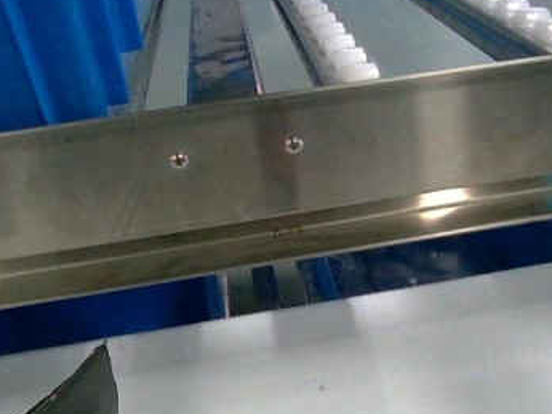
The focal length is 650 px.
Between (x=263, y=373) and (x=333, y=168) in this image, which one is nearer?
(x=333, y=168)

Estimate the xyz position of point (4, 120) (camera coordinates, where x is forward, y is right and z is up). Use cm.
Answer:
(30.6, -12.4, 3.9)

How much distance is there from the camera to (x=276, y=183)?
12.84 inches

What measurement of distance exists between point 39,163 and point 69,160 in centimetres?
1.4

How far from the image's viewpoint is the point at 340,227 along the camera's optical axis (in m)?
0.35

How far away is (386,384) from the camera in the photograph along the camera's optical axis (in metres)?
0.38

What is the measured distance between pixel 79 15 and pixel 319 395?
240mm

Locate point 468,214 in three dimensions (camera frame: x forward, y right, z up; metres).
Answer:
(0.356, 0.107, -0.004)

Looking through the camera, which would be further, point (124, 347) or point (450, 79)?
point (124, 347)

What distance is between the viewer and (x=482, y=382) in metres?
0.37

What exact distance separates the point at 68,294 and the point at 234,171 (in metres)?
0.11

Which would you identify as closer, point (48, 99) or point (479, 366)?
point (48, 99)

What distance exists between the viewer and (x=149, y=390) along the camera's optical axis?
39.1 centimetres

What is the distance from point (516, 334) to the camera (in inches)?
15.57

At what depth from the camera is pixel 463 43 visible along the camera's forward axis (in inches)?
24.36

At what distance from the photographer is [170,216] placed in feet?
1.07

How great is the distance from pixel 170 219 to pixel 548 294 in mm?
257

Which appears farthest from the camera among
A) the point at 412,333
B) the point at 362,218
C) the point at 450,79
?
the point at 412,333

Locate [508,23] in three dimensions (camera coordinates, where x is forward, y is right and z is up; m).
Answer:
(0.500, 0.181, 0.144)

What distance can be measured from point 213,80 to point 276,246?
0.309 ft

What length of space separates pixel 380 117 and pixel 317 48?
195 mm

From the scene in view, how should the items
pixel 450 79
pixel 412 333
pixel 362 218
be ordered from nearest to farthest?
pixel 450 79 < pixel 362 218 < pixel 412 333

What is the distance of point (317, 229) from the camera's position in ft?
1.16
